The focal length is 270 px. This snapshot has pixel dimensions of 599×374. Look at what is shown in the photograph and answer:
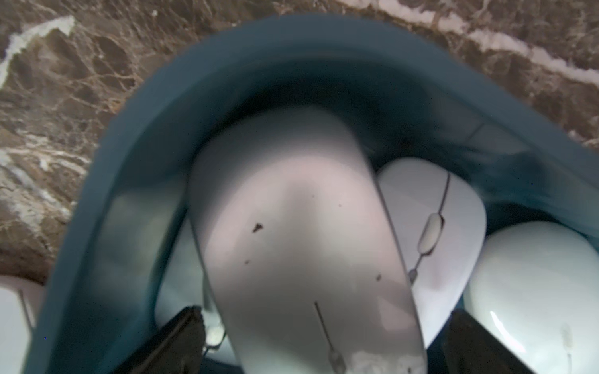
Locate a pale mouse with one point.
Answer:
(305,246)

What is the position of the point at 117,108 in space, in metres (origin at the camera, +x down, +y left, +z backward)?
(-0.030, 0.072, -0.113)

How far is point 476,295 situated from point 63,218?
18.1 centimetres

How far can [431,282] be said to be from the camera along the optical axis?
4.02 inches

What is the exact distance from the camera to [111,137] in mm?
51

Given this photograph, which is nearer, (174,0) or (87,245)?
(87,245)

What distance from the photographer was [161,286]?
10.7 cm

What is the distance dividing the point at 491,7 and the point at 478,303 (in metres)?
0.113

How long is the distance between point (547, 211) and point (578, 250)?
0.057 feet

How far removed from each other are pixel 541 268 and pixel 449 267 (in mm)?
39

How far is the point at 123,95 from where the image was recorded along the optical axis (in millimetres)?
111

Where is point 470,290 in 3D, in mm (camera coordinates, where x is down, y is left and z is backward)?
(42, -74, -111)

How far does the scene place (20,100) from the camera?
11.3 cm

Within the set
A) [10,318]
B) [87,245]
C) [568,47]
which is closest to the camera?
[87,245]

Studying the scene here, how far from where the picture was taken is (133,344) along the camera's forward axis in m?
0.103

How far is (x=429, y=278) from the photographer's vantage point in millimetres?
101

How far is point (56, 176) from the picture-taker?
0.123m

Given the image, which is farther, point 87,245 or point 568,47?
point 568,47
